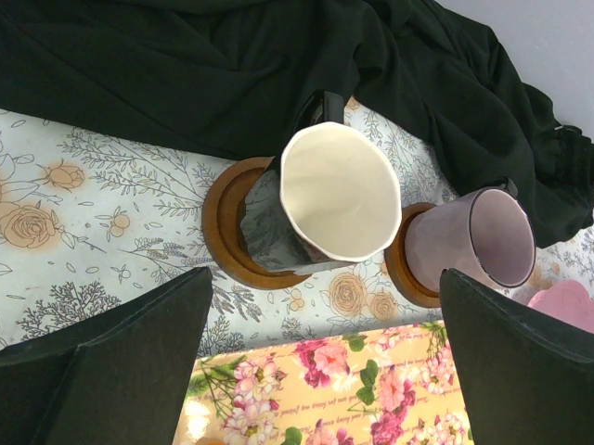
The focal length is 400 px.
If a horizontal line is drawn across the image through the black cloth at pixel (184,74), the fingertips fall below it.
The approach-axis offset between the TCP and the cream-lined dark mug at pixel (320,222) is 12.3 centimeters.
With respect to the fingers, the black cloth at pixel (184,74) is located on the left.
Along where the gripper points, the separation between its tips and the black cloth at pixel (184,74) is 19.1 centimeters.
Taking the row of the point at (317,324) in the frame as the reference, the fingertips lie above it.
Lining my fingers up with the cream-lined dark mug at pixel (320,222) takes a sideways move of 0.7 centimeters to the left.
